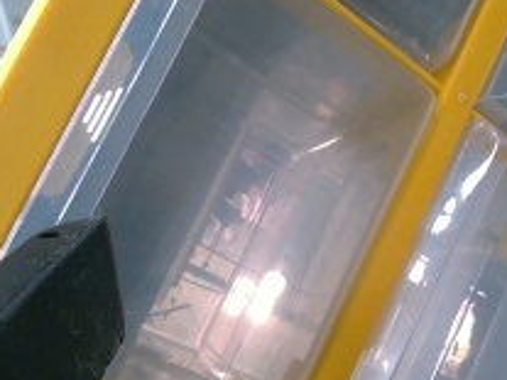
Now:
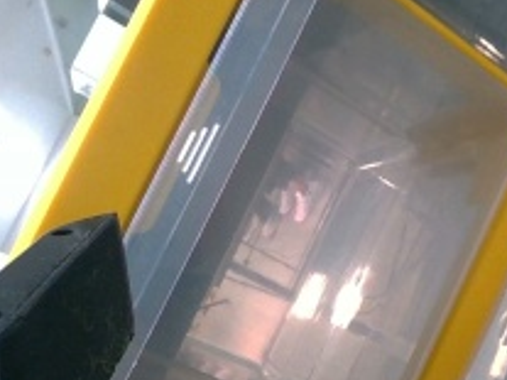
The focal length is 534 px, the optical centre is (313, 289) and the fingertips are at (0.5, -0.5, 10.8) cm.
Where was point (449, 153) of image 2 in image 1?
[368, 138]
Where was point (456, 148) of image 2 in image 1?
[373, 132]
